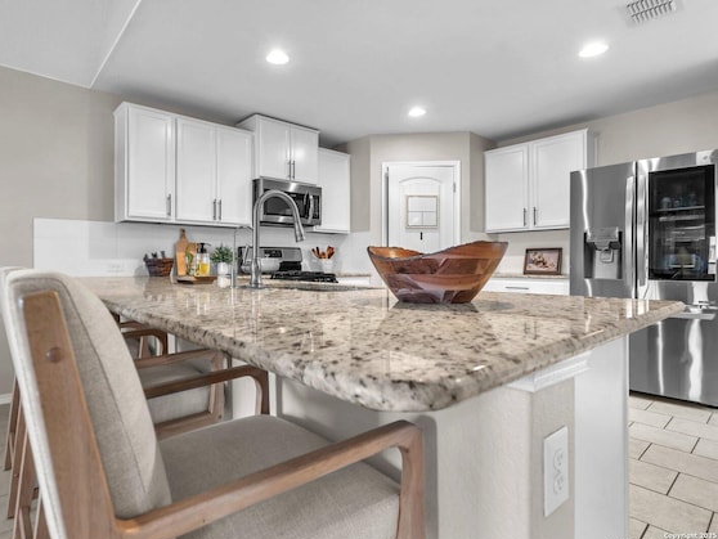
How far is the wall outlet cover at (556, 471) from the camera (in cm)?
75.7
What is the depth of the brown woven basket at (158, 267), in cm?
342.8
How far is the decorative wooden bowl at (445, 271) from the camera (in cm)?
92.5
